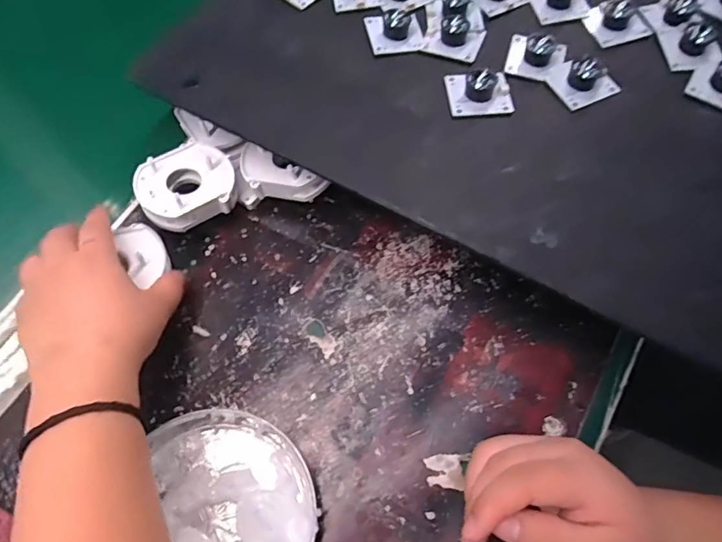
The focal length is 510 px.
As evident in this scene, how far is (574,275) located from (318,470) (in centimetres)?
20.0

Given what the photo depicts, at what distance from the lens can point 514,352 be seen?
34.7 cm

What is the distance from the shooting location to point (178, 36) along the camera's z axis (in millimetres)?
427

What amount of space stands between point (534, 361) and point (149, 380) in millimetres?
263

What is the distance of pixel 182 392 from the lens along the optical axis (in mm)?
347

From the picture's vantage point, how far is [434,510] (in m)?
0.30

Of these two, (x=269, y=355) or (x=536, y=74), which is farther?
(x=536, y=74)

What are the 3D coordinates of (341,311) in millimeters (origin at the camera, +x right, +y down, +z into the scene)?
(-14, 30, 367)

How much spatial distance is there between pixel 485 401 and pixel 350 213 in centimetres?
17.7

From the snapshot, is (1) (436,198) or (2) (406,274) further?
(2) (406,274)

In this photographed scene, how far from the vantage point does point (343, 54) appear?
0.41 meters

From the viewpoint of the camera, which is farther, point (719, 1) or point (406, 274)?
point (719, 1)

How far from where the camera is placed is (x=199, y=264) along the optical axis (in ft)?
1.28

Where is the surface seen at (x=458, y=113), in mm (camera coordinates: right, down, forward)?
(71, -113, 377)

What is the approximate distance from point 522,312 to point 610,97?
0.18 metres

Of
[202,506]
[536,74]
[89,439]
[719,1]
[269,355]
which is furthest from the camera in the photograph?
[719,1]

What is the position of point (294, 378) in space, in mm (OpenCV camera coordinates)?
(-45, 74, 348)

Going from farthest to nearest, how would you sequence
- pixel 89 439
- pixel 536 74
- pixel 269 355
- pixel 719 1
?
pixel 719 1, pixel 536 74, pixel 269 355, pixel 89 439

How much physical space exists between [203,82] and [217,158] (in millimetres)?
59

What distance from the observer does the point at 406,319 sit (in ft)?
1.18

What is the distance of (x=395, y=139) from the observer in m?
0.37

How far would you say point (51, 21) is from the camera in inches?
28.17

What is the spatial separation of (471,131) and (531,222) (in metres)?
0.08
